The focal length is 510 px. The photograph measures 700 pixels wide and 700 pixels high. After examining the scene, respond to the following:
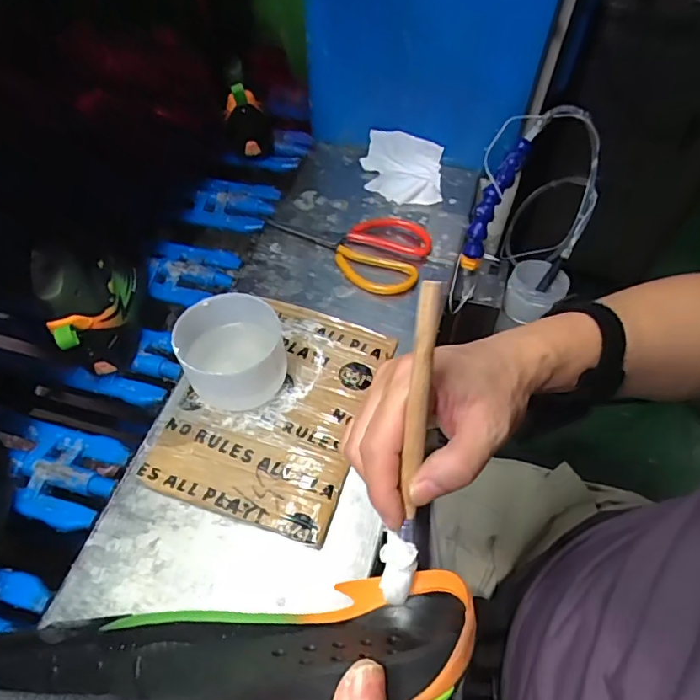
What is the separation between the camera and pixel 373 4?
635 millimetres

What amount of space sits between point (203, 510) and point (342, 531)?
0.406 feet

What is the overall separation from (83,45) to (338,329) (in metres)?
0.72

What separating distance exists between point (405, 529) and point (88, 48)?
97.1 centimetres

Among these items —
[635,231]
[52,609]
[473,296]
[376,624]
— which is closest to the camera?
[376,624]

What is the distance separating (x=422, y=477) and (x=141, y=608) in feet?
0.93

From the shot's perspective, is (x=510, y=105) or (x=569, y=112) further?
(x=510, y=105)

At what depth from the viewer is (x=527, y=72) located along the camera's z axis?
2.338 ft

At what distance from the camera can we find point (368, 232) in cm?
64.7

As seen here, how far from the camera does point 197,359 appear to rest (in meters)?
0.51

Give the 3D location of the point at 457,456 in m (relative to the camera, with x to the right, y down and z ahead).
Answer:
(0.054, 0.054, 0.255)

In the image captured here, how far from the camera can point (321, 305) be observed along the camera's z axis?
584 millimetres

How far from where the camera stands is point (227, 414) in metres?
0.48

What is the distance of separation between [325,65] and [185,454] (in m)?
0.59

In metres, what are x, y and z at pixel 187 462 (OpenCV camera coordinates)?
(-0.147, 0.103, 0.457)

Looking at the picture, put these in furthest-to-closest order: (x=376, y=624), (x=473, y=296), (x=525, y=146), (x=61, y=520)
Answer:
(x=473, y=296), (x=525, y=146), (x=61, y=520), (x=376, y=624)

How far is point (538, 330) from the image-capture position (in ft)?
1.06

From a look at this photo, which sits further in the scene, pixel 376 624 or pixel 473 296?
pixel 473 296

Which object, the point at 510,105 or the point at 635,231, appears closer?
the point at 510,105

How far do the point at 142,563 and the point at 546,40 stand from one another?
723 millimetres

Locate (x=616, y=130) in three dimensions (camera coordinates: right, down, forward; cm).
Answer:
(62.5, -51.0, 125.3)

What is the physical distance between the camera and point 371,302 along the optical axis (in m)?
0.59

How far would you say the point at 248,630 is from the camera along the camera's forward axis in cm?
26.0
